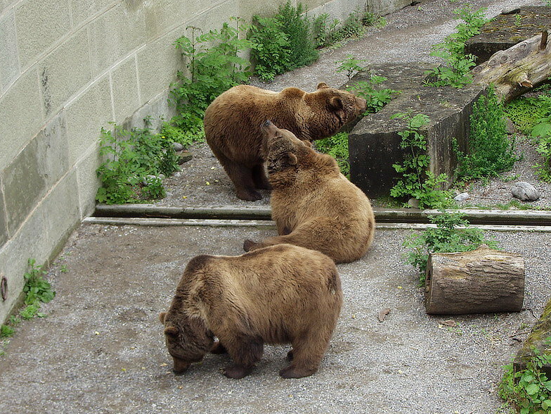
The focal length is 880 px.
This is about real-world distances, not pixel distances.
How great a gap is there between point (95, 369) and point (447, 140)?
13.6ft

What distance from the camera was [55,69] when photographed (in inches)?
293

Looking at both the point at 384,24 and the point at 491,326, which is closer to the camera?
the point at 491,326

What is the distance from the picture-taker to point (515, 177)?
863cm

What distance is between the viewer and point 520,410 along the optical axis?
16.2ft

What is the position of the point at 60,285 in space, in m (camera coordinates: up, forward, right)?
(-0.63, 7.09, -1.74)

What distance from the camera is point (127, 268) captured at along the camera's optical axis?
7329 millimetres

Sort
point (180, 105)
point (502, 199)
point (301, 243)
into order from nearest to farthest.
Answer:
point (301, 243) → point (502, 199) → point (180, 105)

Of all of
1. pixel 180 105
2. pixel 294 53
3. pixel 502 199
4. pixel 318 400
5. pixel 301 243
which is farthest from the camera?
pixel 294 53

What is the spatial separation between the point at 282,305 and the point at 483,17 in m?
7.18

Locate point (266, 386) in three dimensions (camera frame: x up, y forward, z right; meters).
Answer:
(-1.14, 5.53, -0.06)

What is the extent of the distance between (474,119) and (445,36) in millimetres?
5105

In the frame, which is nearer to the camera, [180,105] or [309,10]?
[180,105]

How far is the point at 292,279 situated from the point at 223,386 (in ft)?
2.71

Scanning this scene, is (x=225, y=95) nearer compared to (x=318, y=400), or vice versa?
(x=318, y=400)

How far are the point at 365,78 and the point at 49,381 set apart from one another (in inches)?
219

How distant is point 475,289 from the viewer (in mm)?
6110

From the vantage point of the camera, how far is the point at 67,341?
6.30 m

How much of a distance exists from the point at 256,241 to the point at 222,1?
451 centimetres

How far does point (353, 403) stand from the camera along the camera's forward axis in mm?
5324

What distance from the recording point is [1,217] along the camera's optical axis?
639 centimetres

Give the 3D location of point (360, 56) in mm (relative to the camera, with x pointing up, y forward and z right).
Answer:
(2196, 12843, 1240)

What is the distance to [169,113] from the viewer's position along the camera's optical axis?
33.5 feet
